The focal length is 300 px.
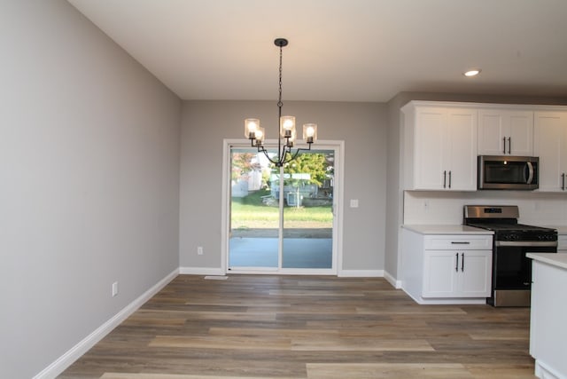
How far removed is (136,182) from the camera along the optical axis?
322cm

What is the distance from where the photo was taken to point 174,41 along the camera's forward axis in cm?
273

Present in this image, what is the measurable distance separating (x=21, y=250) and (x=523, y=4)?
3.73 meters

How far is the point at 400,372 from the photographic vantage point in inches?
88.0

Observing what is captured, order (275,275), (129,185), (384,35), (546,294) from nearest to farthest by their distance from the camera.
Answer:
(546,294) → (384,35) → (129,185) → (275,275)

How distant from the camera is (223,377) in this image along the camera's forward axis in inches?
84.9

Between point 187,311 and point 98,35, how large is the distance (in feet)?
9.07

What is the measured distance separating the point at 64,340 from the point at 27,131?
1.51 meters

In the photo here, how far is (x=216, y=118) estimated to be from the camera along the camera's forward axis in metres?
4.54

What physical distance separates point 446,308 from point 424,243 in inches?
30.6

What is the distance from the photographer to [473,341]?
8.89 feet

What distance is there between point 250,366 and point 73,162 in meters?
2.05

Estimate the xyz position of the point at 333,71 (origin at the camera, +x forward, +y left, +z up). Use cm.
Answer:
(336, -56, 133)

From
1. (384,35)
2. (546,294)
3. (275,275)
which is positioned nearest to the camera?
(546,294)

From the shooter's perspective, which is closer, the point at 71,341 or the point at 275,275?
the point at 71,341

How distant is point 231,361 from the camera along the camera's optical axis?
235 cm

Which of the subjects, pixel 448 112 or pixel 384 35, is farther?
pixel 448 112

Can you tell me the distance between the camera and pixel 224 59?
10.1 ft

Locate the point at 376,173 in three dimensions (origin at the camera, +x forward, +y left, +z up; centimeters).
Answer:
(455, -143, 24)

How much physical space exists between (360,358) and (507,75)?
11.3ft

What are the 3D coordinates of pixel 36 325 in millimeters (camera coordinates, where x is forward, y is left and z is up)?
(1953, 1615, -887)

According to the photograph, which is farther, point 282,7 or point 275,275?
point 275,275

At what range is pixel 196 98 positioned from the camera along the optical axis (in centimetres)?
443
